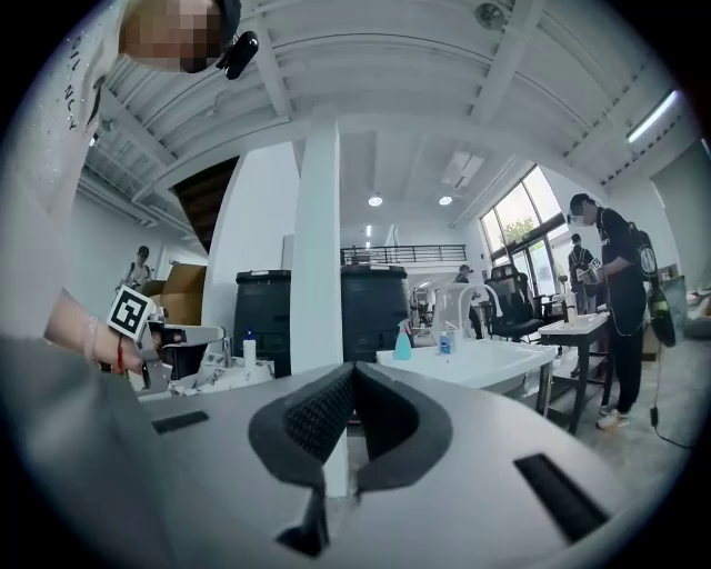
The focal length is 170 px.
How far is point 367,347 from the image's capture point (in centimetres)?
98.0

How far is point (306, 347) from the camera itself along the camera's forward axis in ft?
2.289

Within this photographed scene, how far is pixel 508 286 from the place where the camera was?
1561 mm

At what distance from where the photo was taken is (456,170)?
403.2 centimetres

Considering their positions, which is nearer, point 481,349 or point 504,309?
point 481,349

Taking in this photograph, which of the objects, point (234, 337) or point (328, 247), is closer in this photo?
point (328, 247)

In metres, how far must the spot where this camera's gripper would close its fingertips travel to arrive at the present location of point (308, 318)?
0.656

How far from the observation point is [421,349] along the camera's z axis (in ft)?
2.844

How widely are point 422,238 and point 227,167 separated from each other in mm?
6490

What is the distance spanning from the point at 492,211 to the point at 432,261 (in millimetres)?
2903

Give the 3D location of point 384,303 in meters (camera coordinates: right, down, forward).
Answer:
(0.195, 0.137, 1.063)

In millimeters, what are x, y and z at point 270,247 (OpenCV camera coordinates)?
(-1039, -438, 1921)

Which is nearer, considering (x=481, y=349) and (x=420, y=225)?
(x=481, y=349)

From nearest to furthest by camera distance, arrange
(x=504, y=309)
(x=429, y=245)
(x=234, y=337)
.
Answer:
(x=234, y=337) < (x=504, y=309) < (x=429, y=245)

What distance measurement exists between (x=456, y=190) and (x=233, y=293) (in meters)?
6.683

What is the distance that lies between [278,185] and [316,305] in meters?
2.172

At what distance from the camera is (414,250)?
644.9cm

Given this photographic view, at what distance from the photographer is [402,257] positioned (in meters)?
6.454

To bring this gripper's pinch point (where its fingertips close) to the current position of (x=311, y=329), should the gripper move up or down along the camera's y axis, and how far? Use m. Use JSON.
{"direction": "down", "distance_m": 0.154}

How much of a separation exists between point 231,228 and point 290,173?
71.93 inches

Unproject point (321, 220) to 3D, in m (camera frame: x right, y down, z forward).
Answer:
(-0.168, -0.316, 0.815)

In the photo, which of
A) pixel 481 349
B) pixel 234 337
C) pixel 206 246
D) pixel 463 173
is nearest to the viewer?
pixel 481 349

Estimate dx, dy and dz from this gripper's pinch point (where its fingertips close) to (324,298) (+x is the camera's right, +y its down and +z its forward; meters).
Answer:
(-0.126, 0.017, 0.632)

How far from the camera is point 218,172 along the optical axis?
152.8 cm

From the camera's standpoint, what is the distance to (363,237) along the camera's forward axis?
6485 millimetres

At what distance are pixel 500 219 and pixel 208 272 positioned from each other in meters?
7.119

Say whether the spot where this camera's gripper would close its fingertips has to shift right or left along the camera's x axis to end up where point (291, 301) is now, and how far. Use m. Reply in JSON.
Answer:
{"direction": "left", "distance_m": 0.282}
